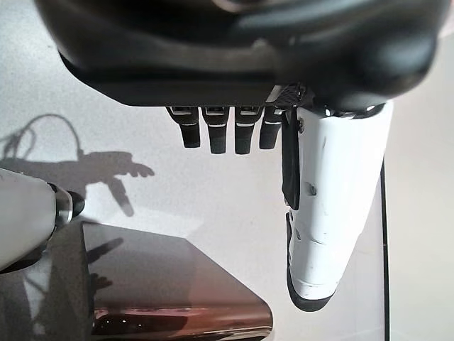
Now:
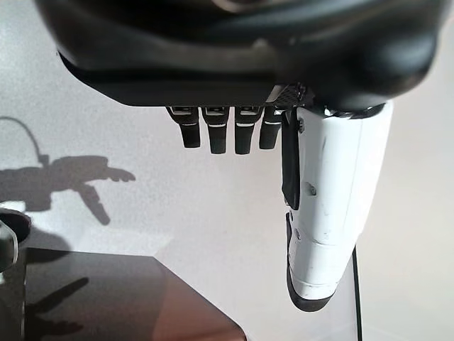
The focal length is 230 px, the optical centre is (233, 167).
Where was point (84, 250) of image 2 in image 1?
[126, 227]
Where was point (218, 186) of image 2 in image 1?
[246, 176]
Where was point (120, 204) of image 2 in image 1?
[157, 188]
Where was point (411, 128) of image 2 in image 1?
out of view
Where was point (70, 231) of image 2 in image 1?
[115, 209]
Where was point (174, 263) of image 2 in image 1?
[203, 246]
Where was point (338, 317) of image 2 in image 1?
[366, 317]
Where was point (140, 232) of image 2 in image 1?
[174, 215]
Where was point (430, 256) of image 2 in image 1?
out of view
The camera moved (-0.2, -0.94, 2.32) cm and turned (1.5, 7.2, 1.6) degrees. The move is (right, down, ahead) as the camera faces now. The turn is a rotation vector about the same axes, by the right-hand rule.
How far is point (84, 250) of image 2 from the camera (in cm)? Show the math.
Same point in image 1: (126, 227)
Lens distortion: small
Without the rotation = (126, 227) rotated by (-1.5, -7.2, -1.6) degrees = (89, 242)
Disparity in y = 242 - 250 = -8 px, too small to triangulate
Depth ~ 48.6 cm
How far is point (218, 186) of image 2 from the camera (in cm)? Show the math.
Same point in image 1: (246, 176)
Lens distortion: small
Without the rotation = (246, 176) rotated by (-1.5, -7.2, -1.6) degrees = (217, 182)
Disparity in y = 182 - 186 = -4 px, too small to triangulate
Depth ~ 76.8 cm
